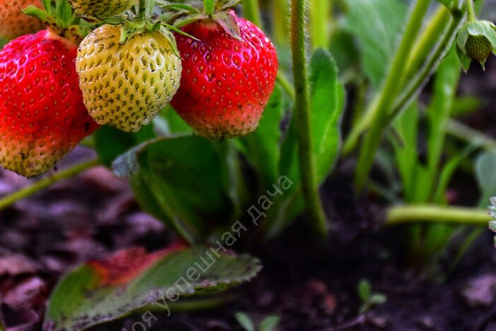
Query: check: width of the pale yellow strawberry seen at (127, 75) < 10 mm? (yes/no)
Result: No.
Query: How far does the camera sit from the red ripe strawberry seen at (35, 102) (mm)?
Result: 335 mm.
